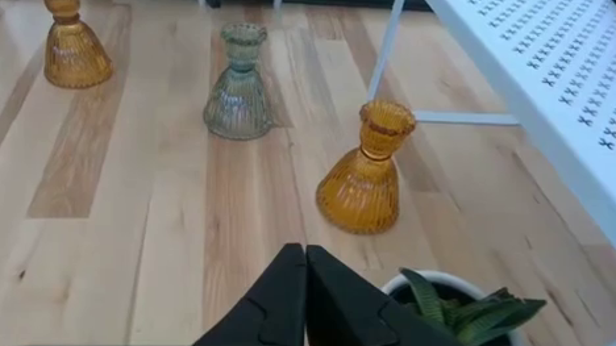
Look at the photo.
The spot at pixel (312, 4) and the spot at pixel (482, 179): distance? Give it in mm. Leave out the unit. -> 368
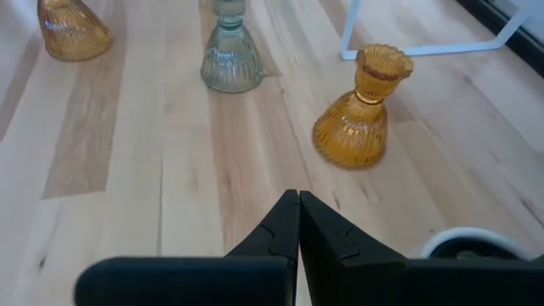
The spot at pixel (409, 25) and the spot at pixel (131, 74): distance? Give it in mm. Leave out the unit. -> 366
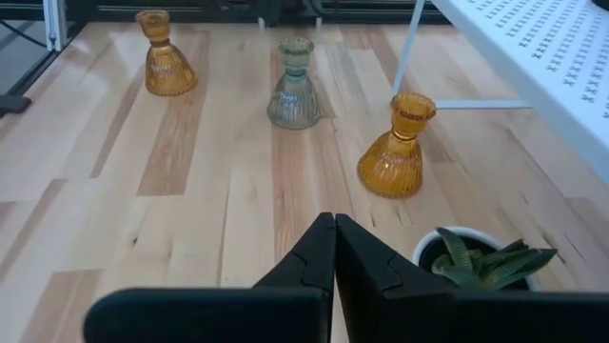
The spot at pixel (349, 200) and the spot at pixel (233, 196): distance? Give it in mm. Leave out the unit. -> 114
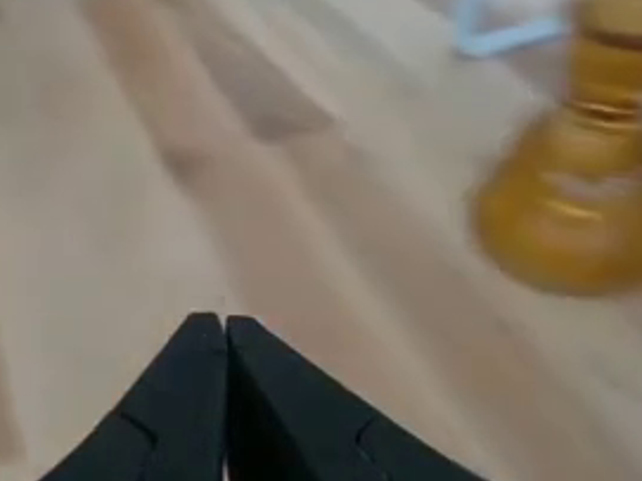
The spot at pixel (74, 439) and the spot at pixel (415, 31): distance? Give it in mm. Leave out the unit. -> 278
